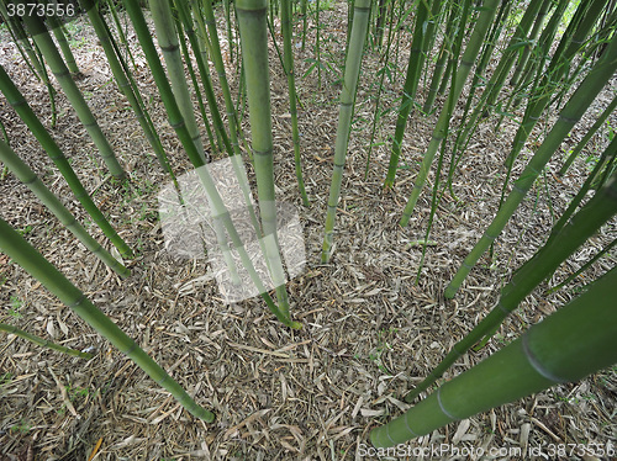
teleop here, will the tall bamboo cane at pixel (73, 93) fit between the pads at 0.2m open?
Yes
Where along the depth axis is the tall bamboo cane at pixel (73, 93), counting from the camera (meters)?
2.1
